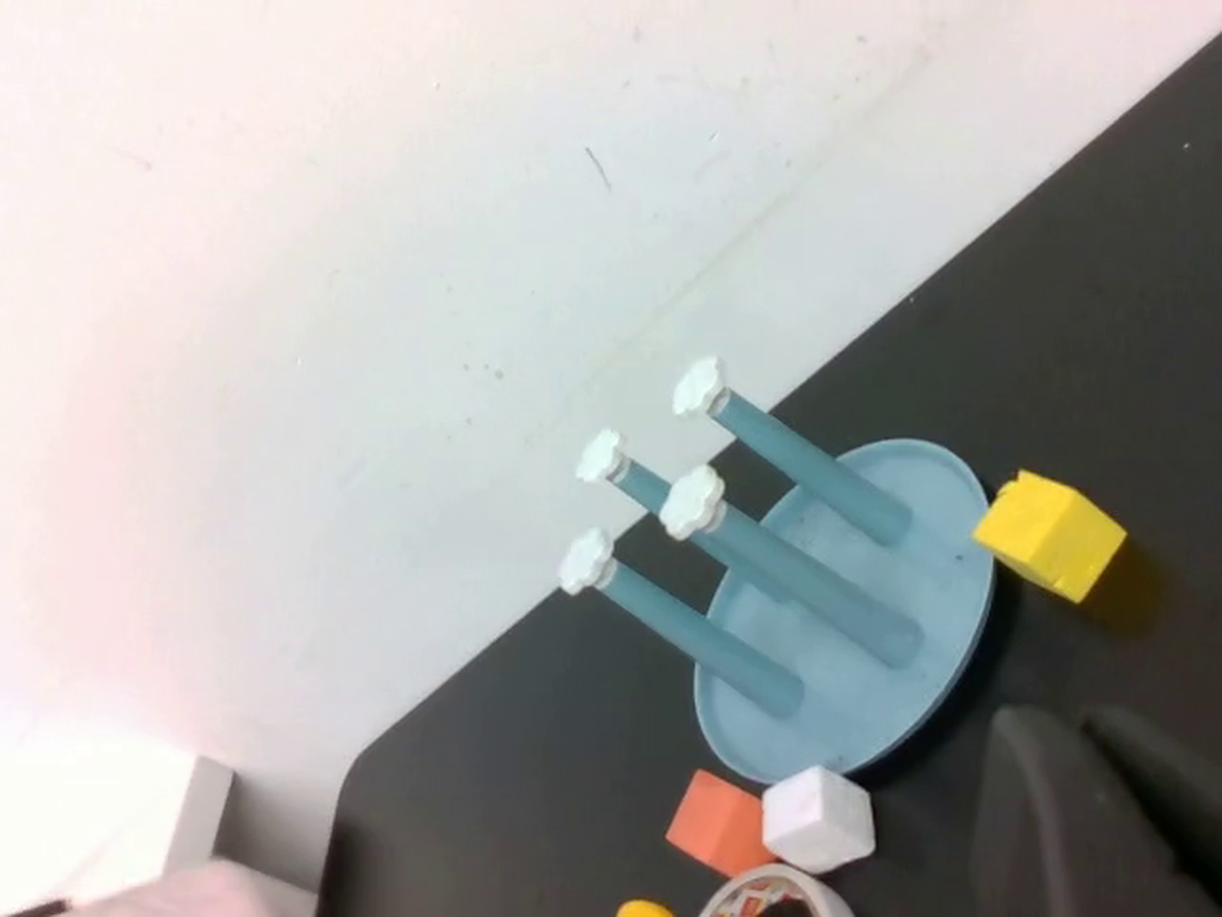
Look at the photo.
- If you cut the photo vertically between the orange block at (718, 820) and the yellow cube at (1041, 526), would the yellow cube at (1041, 526) be on the right-hand piece?
- Yes
- In image coordinates where y increases downward, which object has the bigger y value: the yellow cube at (1041, 526) or the orange block at (718, 820)?
- The orange block
- If the image were wrongly displayed as its mirror image, which way would one look from the white cube at (816, 812) to find the yellow cube at (1041, 526), left or right?
- Left
- If this photo were placed immediately to the right of another photo, would the white cube at (816, 812) be closer to the join than to this photo's outer edge?
- No
